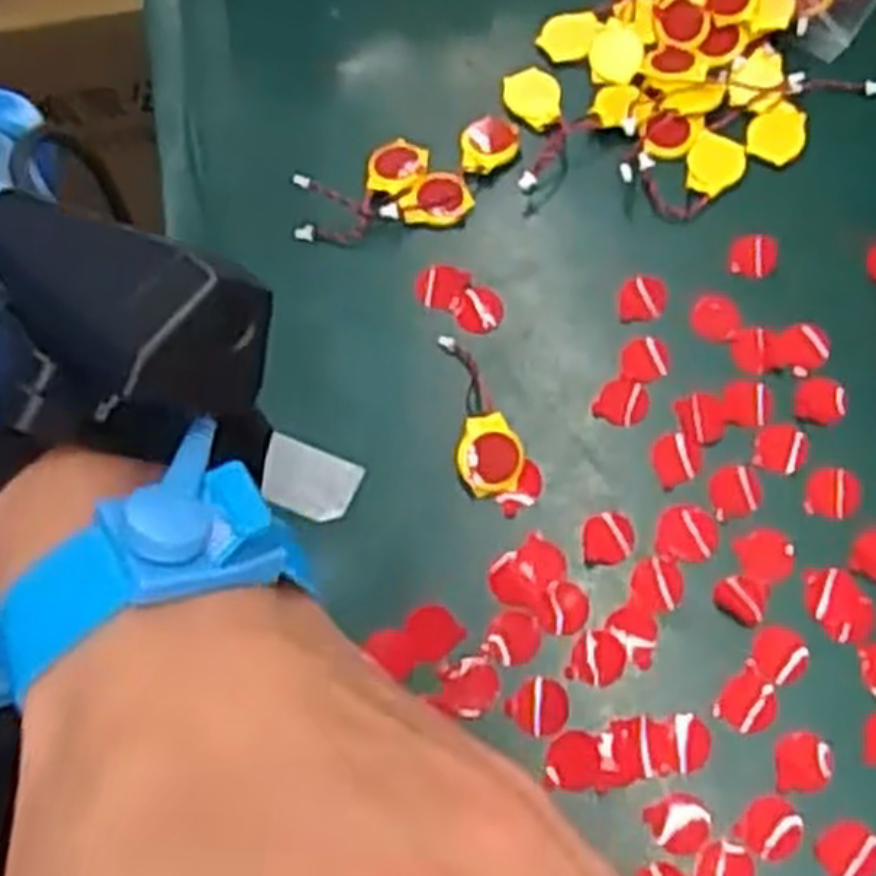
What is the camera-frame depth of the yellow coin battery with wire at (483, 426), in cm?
35.8
